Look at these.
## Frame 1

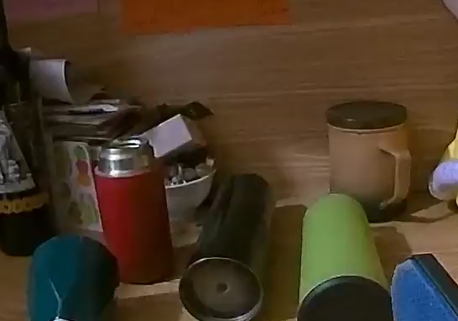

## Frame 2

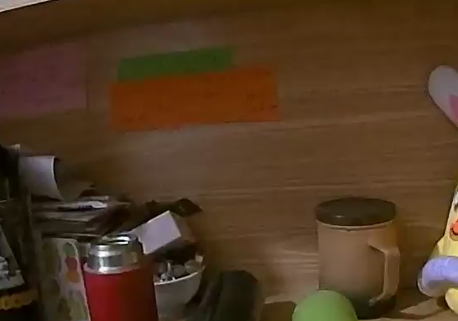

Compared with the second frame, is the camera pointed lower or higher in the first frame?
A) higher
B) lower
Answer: B
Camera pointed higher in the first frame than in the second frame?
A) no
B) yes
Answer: A
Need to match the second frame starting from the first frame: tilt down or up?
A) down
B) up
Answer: B
